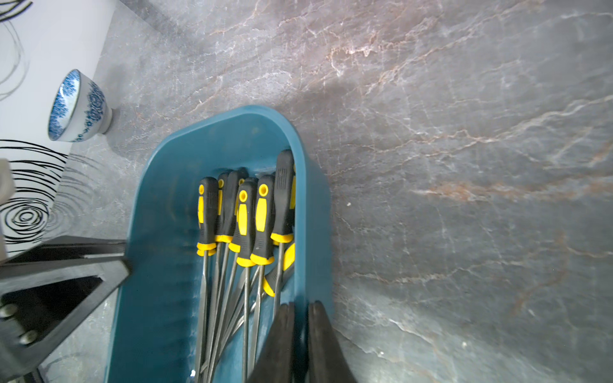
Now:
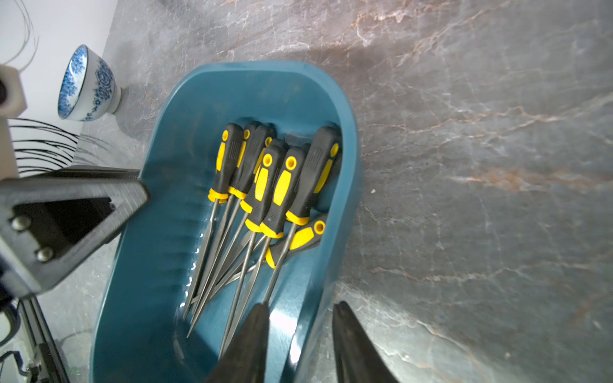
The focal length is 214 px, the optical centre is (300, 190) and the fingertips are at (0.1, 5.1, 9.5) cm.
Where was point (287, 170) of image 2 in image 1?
[262, 197]
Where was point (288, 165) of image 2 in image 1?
[261, 193]
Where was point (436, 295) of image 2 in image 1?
[405, 295]
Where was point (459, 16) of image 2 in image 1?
[414, 53]
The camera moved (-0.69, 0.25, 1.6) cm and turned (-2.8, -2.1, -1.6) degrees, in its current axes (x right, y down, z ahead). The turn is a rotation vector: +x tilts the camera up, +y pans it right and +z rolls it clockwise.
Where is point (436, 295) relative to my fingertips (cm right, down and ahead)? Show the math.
In image 1: (405, 295)
Lens distortion: small
Corrected for the turn = (405, 295) rotated by (2.8, 2.1, 1.6) degrees = (410, 287)
Shift in x = 410 - 436 = -26 px
Pixels from centre = 410 - 300 = 110 px
Depth = (focal length * move right - pixels from centre * move ahead) / shift = (214 * (-0.69) - 110 * 1.6) / (-26) = (-147.66 - 176) / (-26) = -323.66 / (-26) = 12.4 cm
Right of the camera: about 7.9 cm
Down from the camera: about 5.7 cm
Offset = (right, down, depth) - fingertips = (7.9, 5.7, 12.4) - (0.1, 5.1, 9.5) = (7.8, 0.6, 2.9) cm
Between the fingers? no
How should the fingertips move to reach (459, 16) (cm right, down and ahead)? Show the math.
In image 1: (414, 53)
Lens distortion: small
Corrected for the turn = (414, 53) rotated by (2.8, 2.1, 1.6) degrees = (433, 38)
Shift in x = 433 - 459 = -26 px
Pixels from centre = 433 - 300 = 133 px
Depth = (focal length * move right - pixels from centre * move ahead) / shift = (214 * (-0.69) - 133 * 1.6) / (-26) = (-147.66 - 212.8) / (-26) = -360.46 / (-26) = 13.9 cm
Right of the camera: about 10.4 cm
Down from the camera: about -10.6 cm
Offset = (right, down, depth) - fingertips = (10.4, -10.6, 13.9) - (0.1, 5.1, 9.5) = (10.3, -15.7, 4.4) cm
Between the fingers? no
